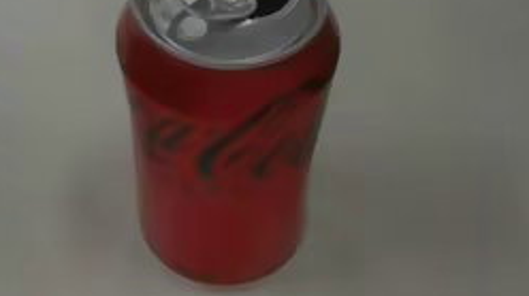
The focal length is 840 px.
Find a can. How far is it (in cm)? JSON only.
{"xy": [227, 107], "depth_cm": 22.6}
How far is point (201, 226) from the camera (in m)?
0.277
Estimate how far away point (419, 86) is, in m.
0.378
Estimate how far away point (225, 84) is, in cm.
22.2
